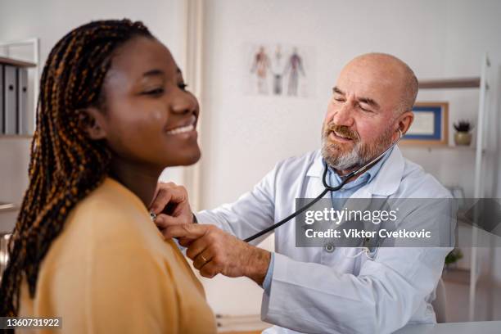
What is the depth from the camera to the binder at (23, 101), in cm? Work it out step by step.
Opposite edges: (23, 67), (22, 134)
True size across the view: about 34.0 cm
Size in the image = sqrt((23 - 22)^2 + (134 - 67)^2) = 67 px
Focal length: about 440 px
Distance = focal length * true size / size in the image = 440 * 34.0 / 67 = 223.3 cm
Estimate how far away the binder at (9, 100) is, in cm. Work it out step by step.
Opposite edges: (10, 65), (10, 135)
True size across the view: about 34.1 cm
Size in the image = 135 - 65 = 70 px
Distance = focal length * true size / size in the image = 440 * 34.1 / 70 = 214.3 cm
